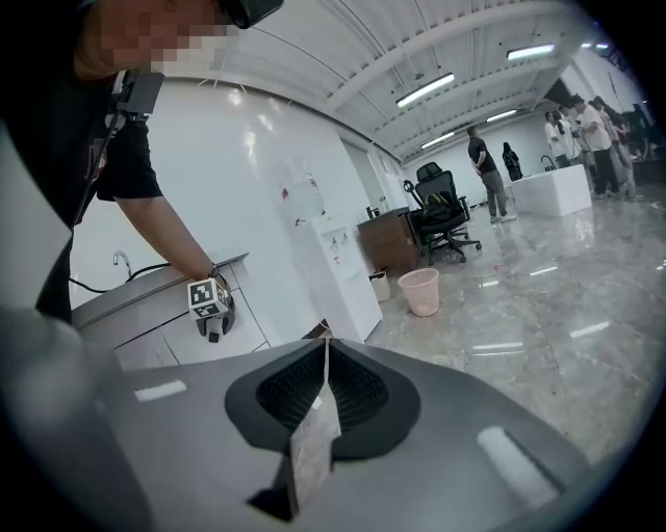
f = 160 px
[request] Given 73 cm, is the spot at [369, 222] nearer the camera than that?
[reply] no
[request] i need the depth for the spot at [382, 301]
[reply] I'd estimate 139.6 cm.
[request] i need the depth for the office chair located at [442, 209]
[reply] About 158.6 cm.
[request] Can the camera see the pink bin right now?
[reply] yes
